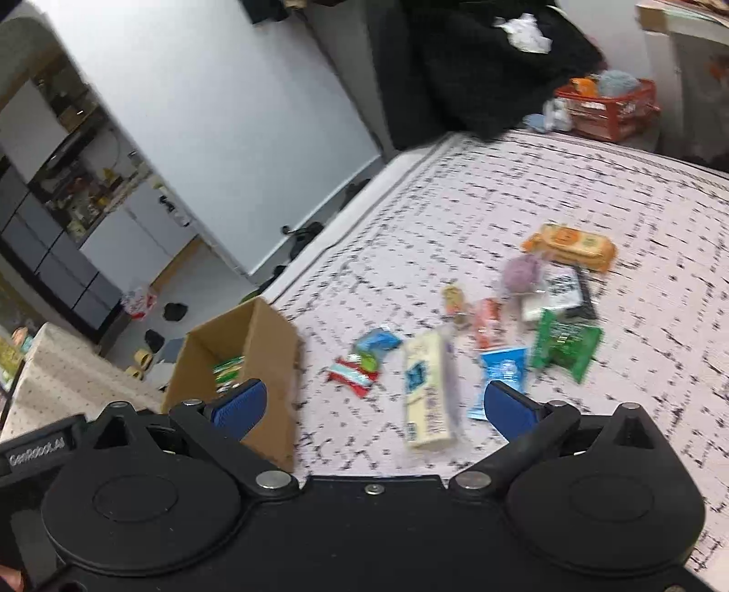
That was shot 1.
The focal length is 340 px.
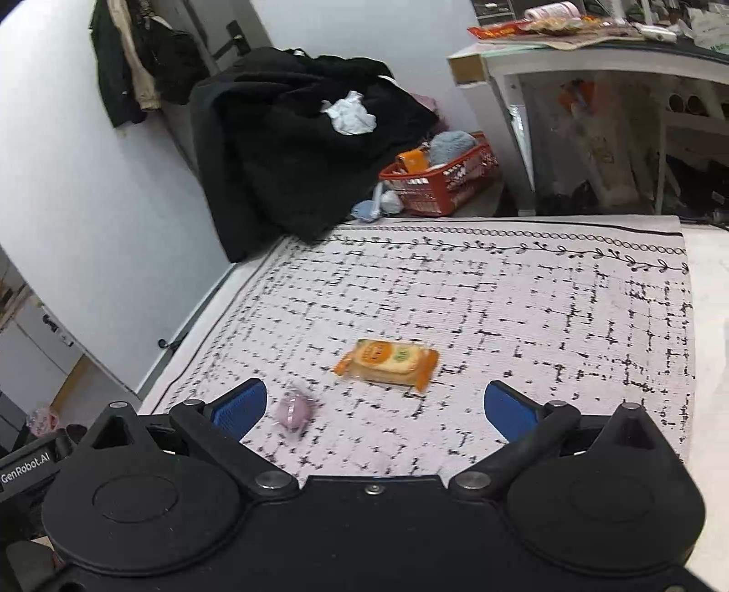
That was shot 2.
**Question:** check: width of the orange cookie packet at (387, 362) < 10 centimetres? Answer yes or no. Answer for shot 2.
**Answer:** yes

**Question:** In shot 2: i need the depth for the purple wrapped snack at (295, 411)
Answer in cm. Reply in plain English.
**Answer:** I'd estimate 31.6 centimetres.

